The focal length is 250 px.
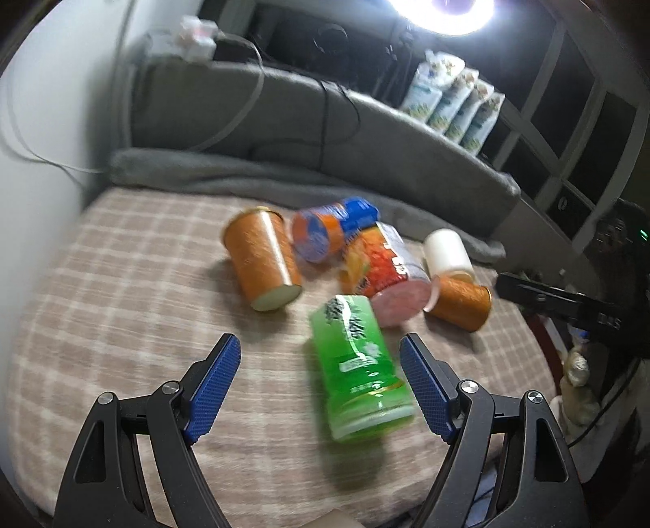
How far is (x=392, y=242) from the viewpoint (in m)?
0.26

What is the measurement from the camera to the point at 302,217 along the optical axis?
29.3 cm

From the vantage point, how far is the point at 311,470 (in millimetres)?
147

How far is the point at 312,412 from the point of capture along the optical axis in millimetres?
184

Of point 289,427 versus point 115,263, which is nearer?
point 289,427

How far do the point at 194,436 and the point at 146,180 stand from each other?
1.204ft

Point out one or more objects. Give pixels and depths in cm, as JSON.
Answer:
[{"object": "white cylinder", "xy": [447, 249], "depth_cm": 34.8}, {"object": "orange glittery cup", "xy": [262, 259], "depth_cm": 21.3}, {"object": "green plastic cup", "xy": [359, 366], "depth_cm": 16.7}, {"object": "red-orange printed cup", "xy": [386, 272], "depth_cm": 23.1}]

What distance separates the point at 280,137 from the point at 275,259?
231 mm

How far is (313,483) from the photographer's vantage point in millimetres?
138

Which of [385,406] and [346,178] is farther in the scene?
[346,178]

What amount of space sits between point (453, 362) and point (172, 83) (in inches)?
21.65

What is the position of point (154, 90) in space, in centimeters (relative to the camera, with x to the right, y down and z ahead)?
(-25.0, -27.1, 23.9)

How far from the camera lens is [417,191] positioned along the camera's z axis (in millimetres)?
436

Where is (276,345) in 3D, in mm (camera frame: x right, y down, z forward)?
(-40, 68, 218)

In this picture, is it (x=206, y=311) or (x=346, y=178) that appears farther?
(x=346, y=178)

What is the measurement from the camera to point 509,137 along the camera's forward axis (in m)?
1.03

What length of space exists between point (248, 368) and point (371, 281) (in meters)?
0.14

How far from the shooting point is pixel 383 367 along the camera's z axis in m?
0.17
